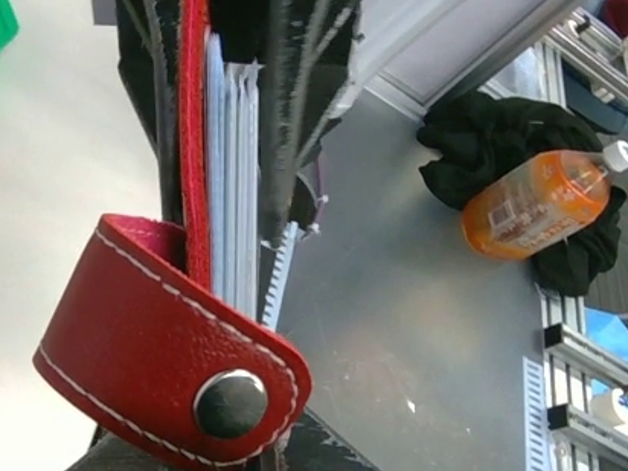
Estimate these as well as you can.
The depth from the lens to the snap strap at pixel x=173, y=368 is ninety millimetres.
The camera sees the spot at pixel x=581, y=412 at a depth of eight hundred eleven millimetres.
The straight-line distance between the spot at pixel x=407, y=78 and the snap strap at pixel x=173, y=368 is eight hundred seventy-two millimetres.
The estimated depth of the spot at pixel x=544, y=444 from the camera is seven hundred eighty millimetres.
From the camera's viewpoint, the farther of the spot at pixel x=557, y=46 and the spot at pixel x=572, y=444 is the spot at pixel x=557, y=46.
